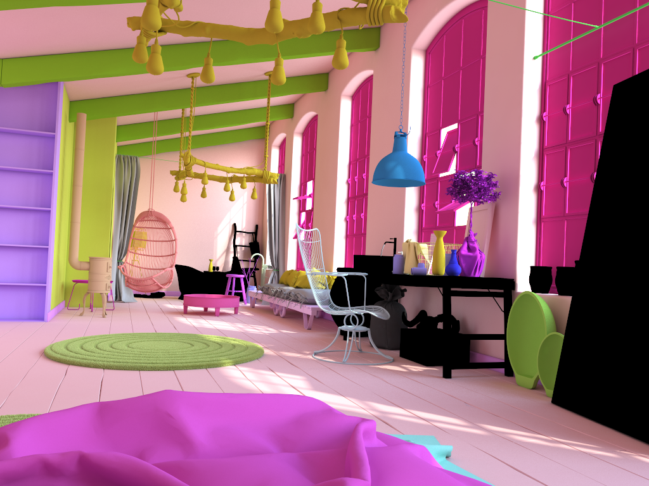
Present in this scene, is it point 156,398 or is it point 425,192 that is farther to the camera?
point 425,192

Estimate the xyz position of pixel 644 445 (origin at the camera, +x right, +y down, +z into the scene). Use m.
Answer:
(1.65, 1.01, 2.89)

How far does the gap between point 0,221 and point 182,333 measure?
9.63ft

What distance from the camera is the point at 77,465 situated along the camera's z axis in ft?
3.60

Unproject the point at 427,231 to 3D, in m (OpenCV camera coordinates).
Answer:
(1.21, -0.21, 6.61)

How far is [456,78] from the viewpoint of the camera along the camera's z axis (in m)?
6.19

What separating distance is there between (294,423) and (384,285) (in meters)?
4.44

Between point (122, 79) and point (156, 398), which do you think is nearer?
point (156, 398)

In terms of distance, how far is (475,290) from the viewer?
17.3 feet

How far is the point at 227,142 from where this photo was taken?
42.7ft

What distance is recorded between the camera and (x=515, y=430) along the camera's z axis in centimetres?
308

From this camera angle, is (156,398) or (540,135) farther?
(540,135)

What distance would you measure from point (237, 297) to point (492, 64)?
5279 mm

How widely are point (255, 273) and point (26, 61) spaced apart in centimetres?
756

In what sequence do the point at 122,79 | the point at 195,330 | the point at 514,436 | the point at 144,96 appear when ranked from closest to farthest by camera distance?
the point at 514,436 → the point at 195,330 → the point at 122,79 → the point at 144,96

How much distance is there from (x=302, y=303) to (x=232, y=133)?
6.71m

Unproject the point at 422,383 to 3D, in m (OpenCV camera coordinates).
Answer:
(0.74, 1.01, 4.24)

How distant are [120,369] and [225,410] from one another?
299 centimetres

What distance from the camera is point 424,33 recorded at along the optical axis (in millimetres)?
6566

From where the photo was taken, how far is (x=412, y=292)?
6.41 metres

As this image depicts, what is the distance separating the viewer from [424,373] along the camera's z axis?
4.67 metres

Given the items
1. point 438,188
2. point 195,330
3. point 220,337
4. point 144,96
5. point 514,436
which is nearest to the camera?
point 514,436

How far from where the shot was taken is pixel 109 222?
30.3ft
